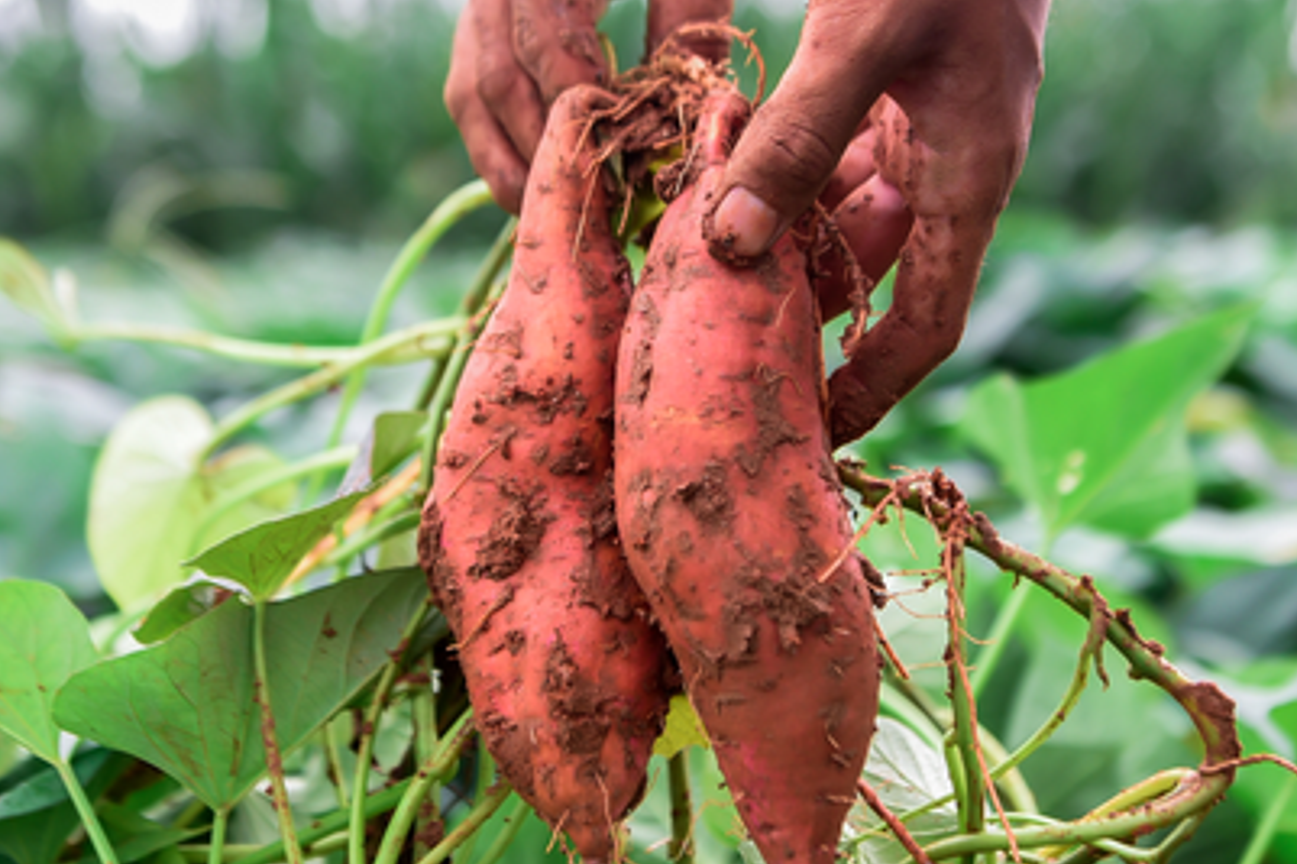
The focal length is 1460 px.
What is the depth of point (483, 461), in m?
0.373
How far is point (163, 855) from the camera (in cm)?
46.2
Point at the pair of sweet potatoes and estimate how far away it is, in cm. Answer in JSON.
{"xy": [654, 525], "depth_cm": 34.2}
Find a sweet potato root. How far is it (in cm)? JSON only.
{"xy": [752, 548], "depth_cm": 33.7}
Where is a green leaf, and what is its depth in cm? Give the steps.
Location: (218, 681)
Endpoints: (82, 736), (425, 593)
Apparent size = √((425 - 82)² + (736 - 593)²) = 372 px
Actual size ≈ 10.2 cm
Distance from the camera = focal length · actual size / apparent size = 1460 · 10.2 / 372 = 40.0 cm
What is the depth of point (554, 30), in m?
0.402
